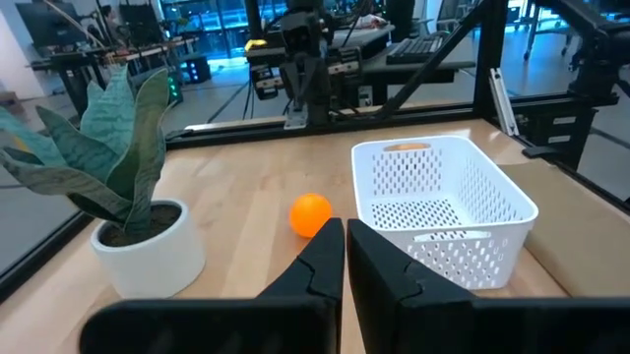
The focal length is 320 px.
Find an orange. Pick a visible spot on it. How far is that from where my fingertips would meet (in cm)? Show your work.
Where the fingertips would meet: pixel (347, 235), depth: about 11.0 cm
Orange: pixel (311, 209), depth: about 38.0 cm
Forward = object depth - fingertip depth = 38.0 - 11.0 = 27.0 cm
Right of the fingertips: about -1.7 cm
Down from the fingertips: about 1.6 cm
Straight-line distance = sqrt(forward^2 + right^2 + down^2) = sqrt(27.0^2 + (-1.7)^2 + 1.6^2) = 27.1 cm
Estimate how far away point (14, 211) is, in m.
2.381
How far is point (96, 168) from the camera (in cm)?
29.5
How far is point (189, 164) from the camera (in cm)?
64.8
